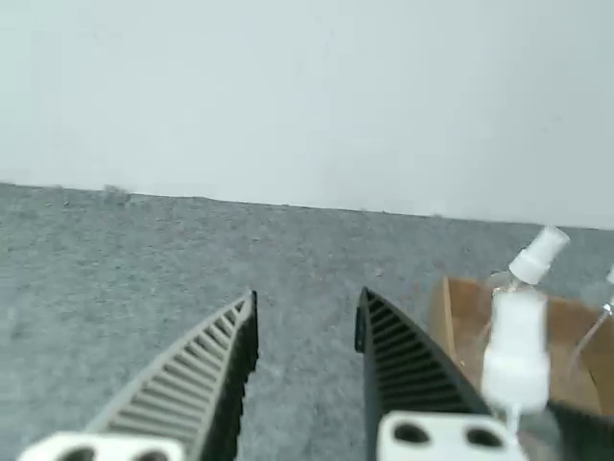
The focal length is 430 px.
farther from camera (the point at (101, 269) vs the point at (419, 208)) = point at (419, 208)
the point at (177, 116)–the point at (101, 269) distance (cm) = 17.8
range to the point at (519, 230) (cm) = 49.8
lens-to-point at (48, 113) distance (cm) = 46.4
